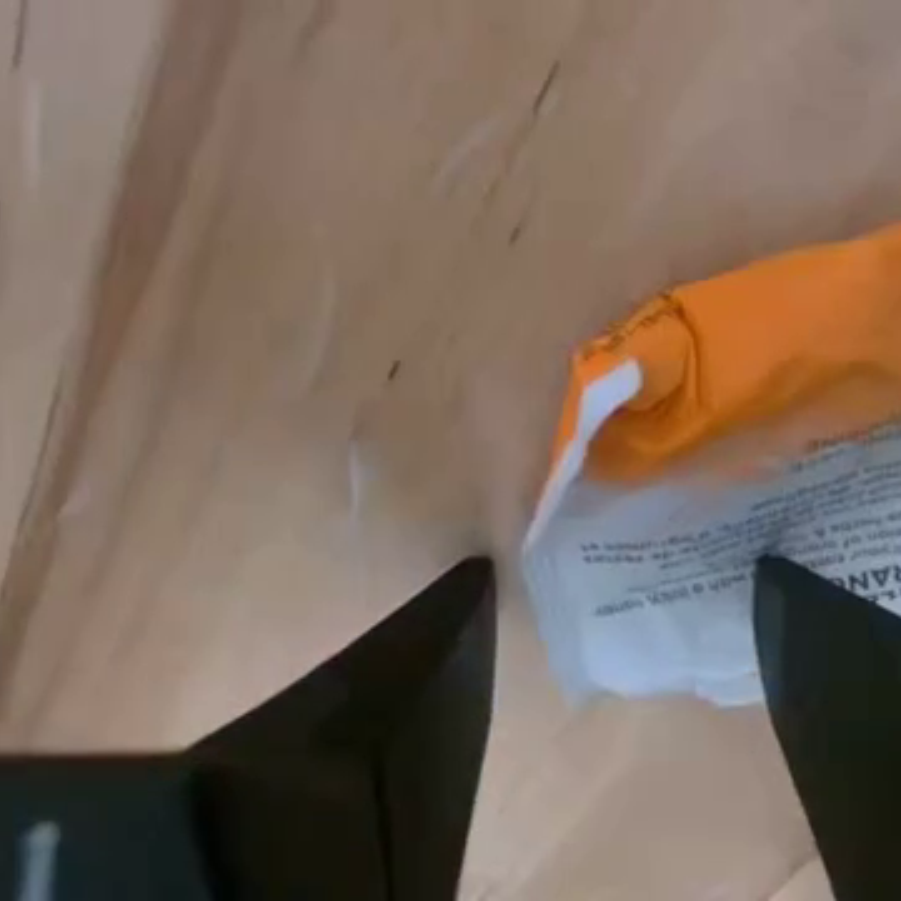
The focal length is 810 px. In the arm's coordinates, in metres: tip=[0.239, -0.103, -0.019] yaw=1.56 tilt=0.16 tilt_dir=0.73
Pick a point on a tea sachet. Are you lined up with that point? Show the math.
Tea sachet: at (799, 464)
Where the gripper would land: (629, 599)
Error right in the image ≈ 0.018 m
Error up in the image ≈ 0.023 m
Image right, in the arm's axes = (cos(yaw), sin(yaw)) = (cos(1.56), sin(1.56)) = (0.011, 1.000)
Image up, in the arm's axes = (-sin(yaw), cos(yaw)) = (-1.000, 0.011)
Move = error right · image right + error up · image up = 0.018 · (0.011, 1.000) + 0.023 · (-1.000, 0.011) = (-0.023, 0.018) m
New position = tip + move = (0.239, -0.103) + (-0.023, 0.018) = (0.216, -0.085) m
Length of the move = √((-0.023)² + 0.018²) = 0.029 m
Lined up (within 0.02 m)? 0.029 ≥ 0.02, so no
